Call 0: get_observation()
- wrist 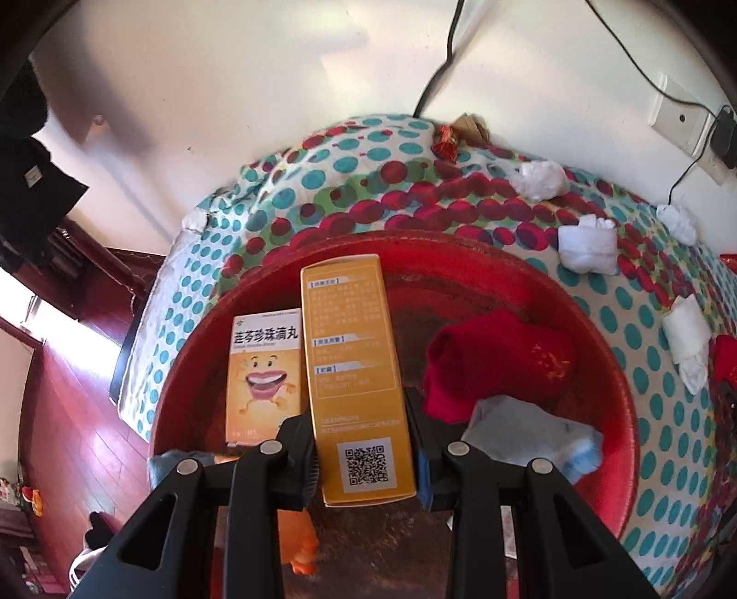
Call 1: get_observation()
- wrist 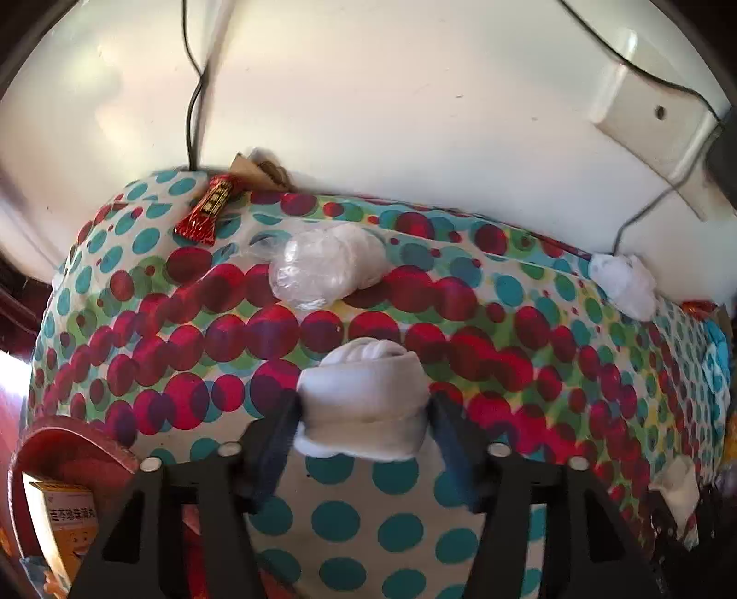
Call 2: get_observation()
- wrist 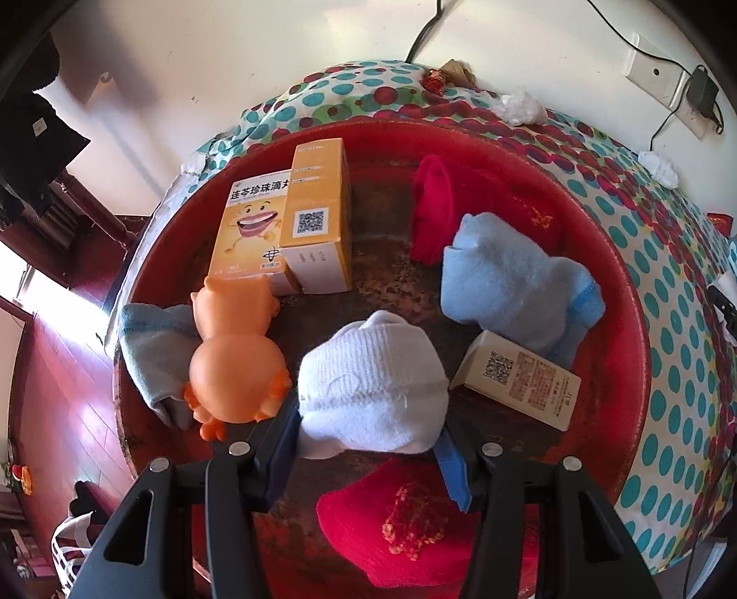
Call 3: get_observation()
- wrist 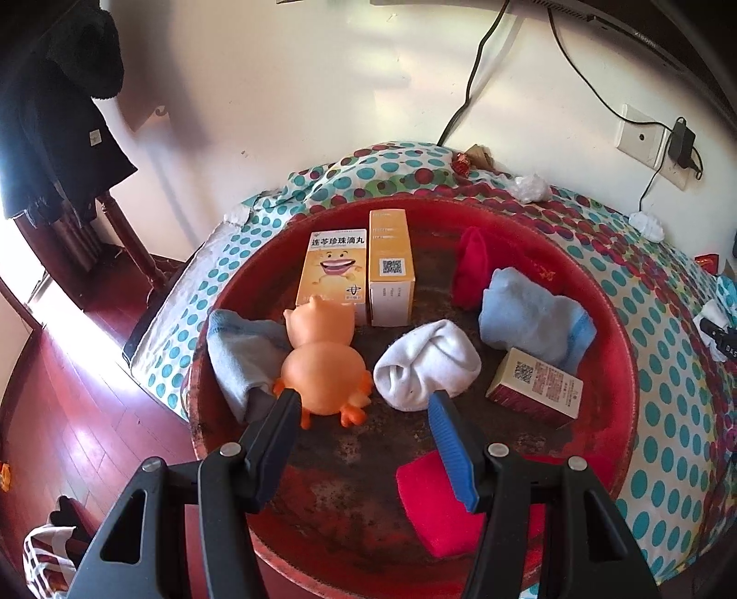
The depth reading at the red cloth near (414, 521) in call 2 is 8.2 cm.
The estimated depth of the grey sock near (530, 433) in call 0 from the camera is 10.8 cm.
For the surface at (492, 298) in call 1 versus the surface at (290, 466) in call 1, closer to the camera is the surface at (290, 466) in call 1.
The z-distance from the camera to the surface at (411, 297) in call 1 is 17.2 cm.
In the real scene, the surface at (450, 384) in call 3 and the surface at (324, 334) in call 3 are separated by 7.9 cm, point to point.
